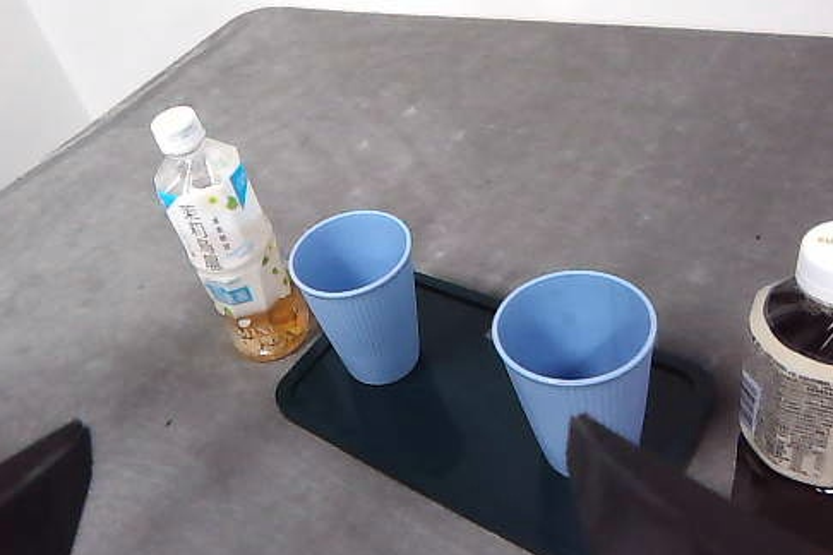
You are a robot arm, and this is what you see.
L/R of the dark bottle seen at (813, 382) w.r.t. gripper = right
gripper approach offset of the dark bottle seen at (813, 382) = 15.0 centimeters
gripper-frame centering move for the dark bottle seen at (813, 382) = right 18.1 centimeters, down 7.7 centimeters
